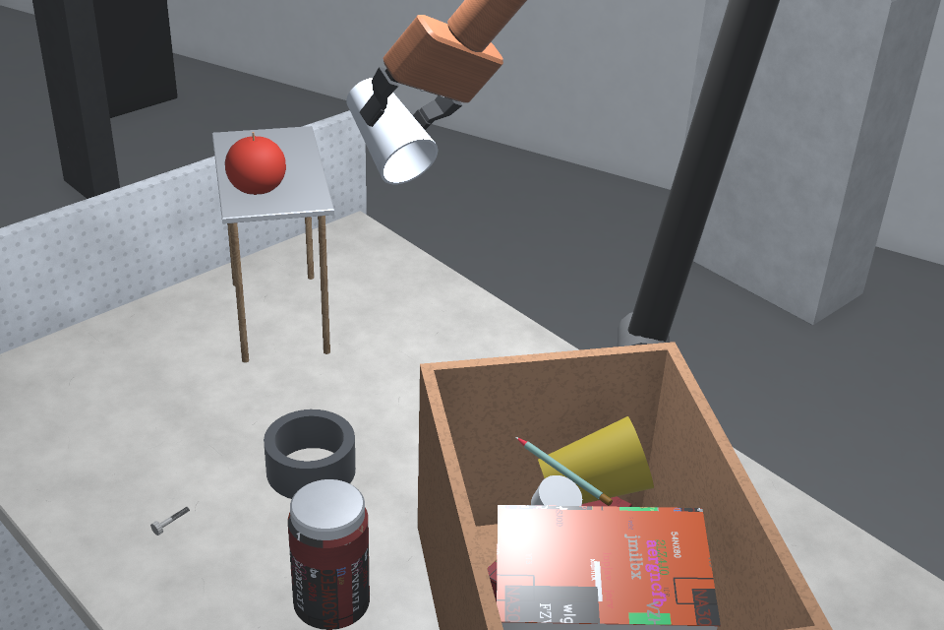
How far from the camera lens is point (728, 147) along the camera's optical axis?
1233 mm

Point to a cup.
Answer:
[606, 462]

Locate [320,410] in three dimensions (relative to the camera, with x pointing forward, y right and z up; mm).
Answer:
(1385, -173, -109)

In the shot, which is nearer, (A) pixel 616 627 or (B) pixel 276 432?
(A) pixel 616 627

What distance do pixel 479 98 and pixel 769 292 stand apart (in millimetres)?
1170

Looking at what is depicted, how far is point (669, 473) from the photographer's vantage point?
4.066 feet

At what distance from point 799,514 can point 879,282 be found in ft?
6.778

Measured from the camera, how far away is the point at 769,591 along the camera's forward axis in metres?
1.010

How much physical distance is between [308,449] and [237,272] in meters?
0.231

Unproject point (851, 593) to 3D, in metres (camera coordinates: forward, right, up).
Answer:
(1.252, 0.390, -0.286)

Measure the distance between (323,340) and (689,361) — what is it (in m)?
1.561

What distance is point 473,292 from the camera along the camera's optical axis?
66.16 inches

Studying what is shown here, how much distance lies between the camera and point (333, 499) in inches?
44.88

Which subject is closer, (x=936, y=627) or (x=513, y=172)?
(x=936, y=627)

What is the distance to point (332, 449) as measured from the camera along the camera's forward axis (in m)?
1.397

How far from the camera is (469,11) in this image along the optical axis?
1.189 metres

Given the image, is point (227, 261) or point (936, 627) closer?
point (936, 627)

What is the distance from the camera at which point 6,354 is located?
1527 mm
